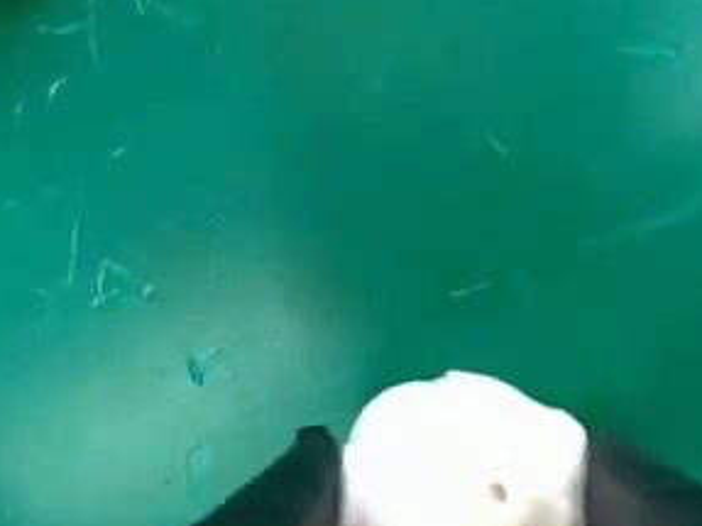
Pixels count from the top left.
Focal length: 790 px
the point at column 155, row 294 distance from lens (inches)	5.0
nearer item, the point at column 111, row 223 vs the point at column 519, row 11	point at column 519, row 11
greater camera distance (the point at column 306, row 360, the point at column 519, row 485)	point at column 306, row 360
camera range to the point at column 686, row 331 (inches)	4.1
camera range to the point at column 351, row 162 (inches)	4.4
